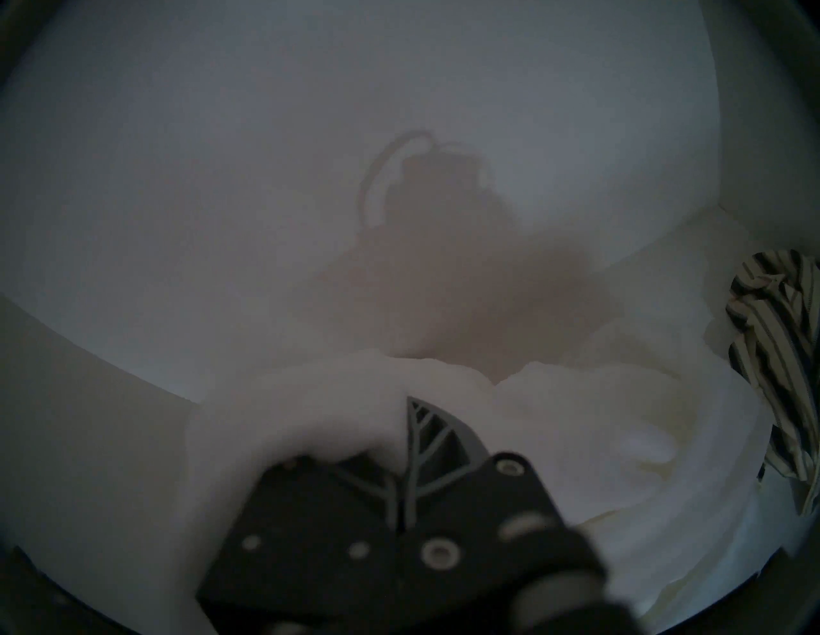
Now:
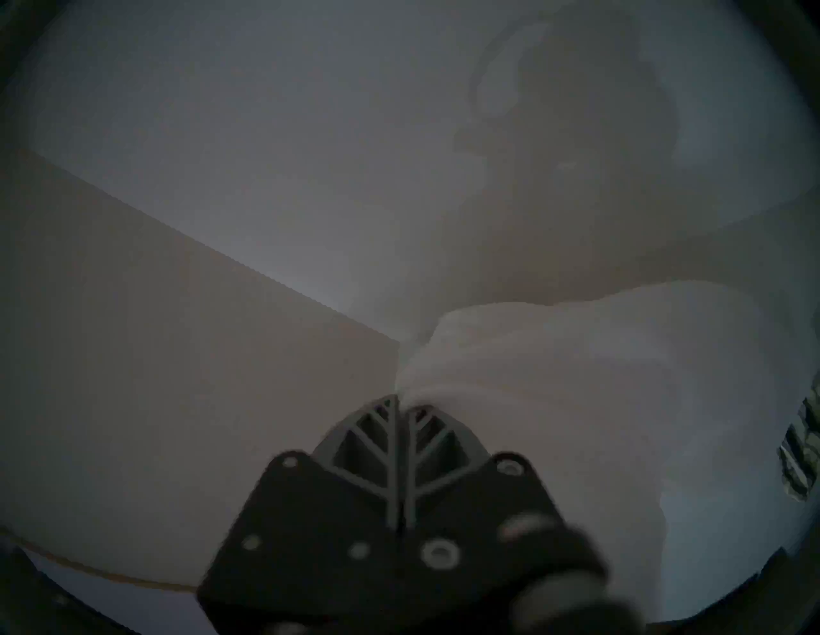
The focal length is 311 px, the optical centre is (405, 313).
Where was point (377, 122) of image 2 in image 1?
[201, 198]
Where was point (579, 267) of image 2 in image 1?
[440, 339]
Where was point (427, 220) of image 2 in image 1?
[272, 299]
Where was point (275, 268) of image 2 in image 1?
[117, 354]
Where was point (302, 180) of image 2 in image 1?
[132, 258]
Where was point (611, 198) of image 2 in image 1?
[453, 270]
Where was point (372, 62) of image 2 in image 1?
[191, 139]
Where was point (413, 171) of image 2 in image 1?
[247, 248]
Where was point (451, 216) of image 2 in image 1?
[297, 294]
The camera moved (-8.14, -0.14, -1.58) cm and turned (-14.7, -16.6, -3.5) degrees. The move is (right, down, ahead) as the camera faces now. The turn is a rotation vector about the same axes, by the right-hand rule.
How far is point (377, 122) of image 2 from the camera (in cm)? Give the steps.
Match in image 1: (201, 198)
Lens distortion: too large to triangulate
Depth ≈ 31.7 cm
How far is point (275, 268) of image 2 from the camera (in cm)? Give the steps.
Match in image 1: (117, 354)
Lens distortion: too large to triangulate
Depth ≈ 55.7 cm
